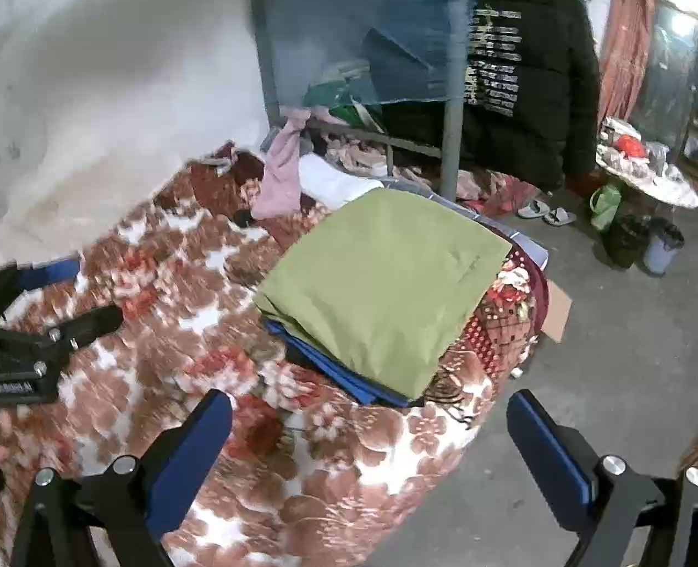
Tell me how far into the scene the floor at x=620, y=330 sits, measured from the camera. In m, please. roughly 1.237 metres
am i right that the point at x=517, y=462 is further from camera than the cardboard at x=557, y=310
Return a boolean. false
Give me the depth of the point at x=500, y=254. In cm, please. roughly 55.5 centimetres
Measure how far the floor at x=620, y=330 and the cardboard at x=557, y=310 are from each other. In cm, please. roughly 50.6 centimetres
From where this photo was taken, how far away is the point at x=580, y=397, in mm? roughly 1051 millimetres
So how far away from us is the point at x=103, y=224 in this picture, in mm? roughly 994 millimetres
